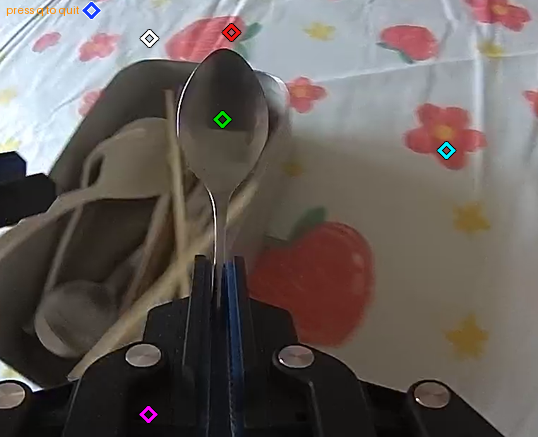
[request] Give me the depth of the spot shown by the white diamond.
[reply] 14 inches
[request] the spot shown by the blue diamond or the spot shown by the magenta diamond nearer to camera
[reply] The spot shown by the magenta diamond
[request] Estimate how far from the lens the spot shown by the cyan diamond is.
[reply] 11 inches
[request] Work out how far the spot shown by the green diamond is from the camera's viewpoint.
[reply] 5 inches
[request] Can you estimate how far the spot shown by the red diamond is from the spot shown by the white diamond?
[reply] 3 inches
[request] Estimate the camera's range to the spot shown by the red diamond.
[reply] 14 inches
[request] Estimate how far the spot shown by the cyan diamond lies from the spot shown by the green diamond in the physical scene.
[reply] 8 inches
